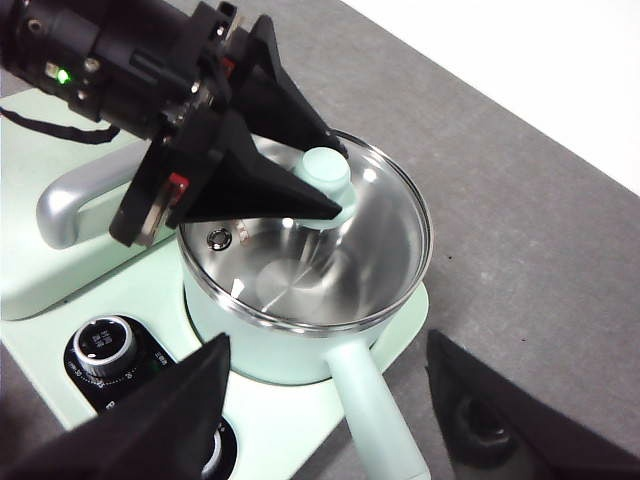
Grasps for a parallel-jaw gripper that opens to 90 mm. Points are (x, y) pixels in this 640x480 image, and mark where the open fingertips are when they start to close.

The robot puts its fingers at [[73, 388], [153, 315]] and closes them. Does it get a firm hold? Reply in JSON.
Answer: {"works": false, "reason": "blocked"}

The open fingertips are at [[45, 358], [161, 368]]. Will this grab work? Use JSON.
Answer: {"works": false, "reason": "blocked"}

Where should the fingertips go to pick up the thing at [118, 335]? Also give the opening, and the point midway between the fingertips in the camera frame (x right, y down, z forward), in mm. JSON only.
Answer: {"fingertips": [[60, 367], [149, 326]], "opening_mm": 55, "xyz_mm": [-141, 69, 289]}

